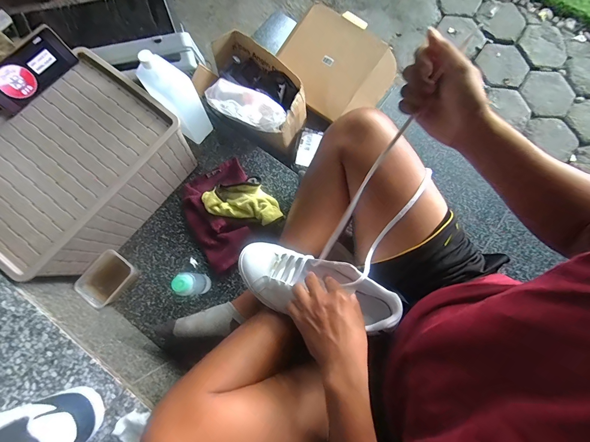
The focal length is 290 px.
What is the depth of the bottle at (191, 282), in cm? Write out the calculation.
Edge pixels: (170, 284), (211, 284)
Actual span across the line of sight ≈ 8.3 cm
Apparent span = 211 - 170 = 41 px
Depth = focal length * actual span / apparent span = 290 * 8.3 / 41 = 58.7 cm
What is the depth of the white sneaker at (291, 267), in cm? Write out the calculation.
Edge pixels: (238, 267), (402, 309)
Actual span across the line of sight ≈ 29.0 cm
Apparent span = sqrt((402 - 238)^2 + (309 - 267)^2) = 169 px
Depth = focal length * actual span / apparent span = 290 * 29.0 / 169 = 49.8 cm
